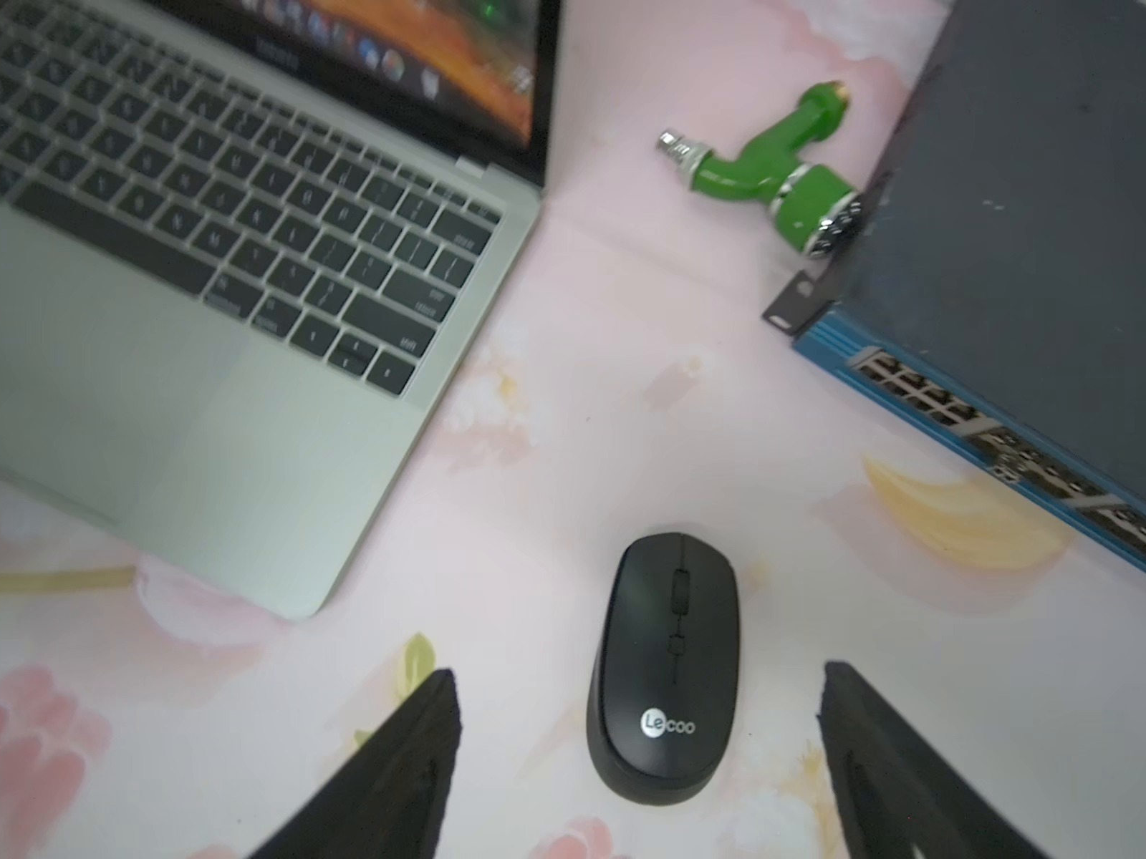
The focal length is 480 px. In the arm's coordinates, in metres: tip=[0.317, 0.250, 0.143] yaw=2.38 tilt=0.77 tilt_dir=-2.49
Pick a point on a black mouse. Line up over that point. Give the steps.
Black mouse: pixel (662, 671)
Spot straight below the gripper: (600, 632)
Error right in the image ≈ 0.024 m
Error up in the image ≈ -0.013 m
Image right, in the arm's axes = (cos(yaw), sin(yaw)) = (cos(2.38), sin(2.38)) = (-0.724, 0.690)
Image up, in the arm's axes = (-sin(yaw), cos(yaw)) = (-0.690, -0.724)
Move = error right × image right + error up × image up = 0.024 × (-0.724, 0.690) + (-0.013) × (-0.690, -0.724) = (-0.008, 0.026) m
Target = tip + move = (0.317, 0.250) + (-0.008, 0.026) = (0.309, 0.276) m
Distance to move = √((-0.008)² + 0.026²) = 0.027 m
Lined up to begin with (within 0.02 m)? 0.027 ≥ 0.02, so no
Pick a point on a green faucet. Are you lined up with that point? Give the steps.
Green faucet: pixel (773, 172)
Spot straight below the gripper: (600, 632)
Error right in the image ≈ 0.086 m
Error up in the image ≈ 0.213 m
Image right, in the arm's axes = (cos(yaw), sin(yaw)) = (cos(2.38), sin(2.38)) = (-0.724, 0.690)
Image up, in the arm's axes = (-sin(yaw), cos(yaw)) = (-0.690, -0.724)
Move = error right × image right + error up × image up = 0.086 × (-0.724, 0.690) + 0.213 × (-0.690, -0.724) = (-0.209, -0.095) m
Target = tip + move = (0.317, 0.250) + (-0.209, -0.095) = (0.108, 0.155) m
Distance to move = √((-0.209)² + (-0.095)²) = 0.230 m
Lined up (within 0.02 m)? 0.230 ≥ 0.02, so no
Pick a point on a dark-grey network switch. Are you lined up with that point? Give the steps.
Dark-grey network switch: pixel (1109, 260)
Spot straight below the gripper: (600, 632)
Error right in the image ≈ 0.262 m
Error up in the image ≈ 0.171 m
Image right, in the arm's axes = (cos(yaw), sin(yaw)) = (cos(2.38), sin(2.38)) = (-0.724, 0.690)
Image up, in the arm's axes = (-sin(yaw), cos(yaw)) = (-0.690, -0.724)
Move = error right × image right + error up × image up = 0.262 × (-0.724, 0.690) + 0.171 × (-0.690, -0.724) = (-0.308, 0.057) m
Target = tip + move = (0.317, 0.250) + (-0.308, 0.057) = (0.009, 0.307) m
Distance to move = √((-0.308)² + 0.057²) = 0.313 m
Lined up (within 0.02 m)? 0.313 ≥ 0.02, so no
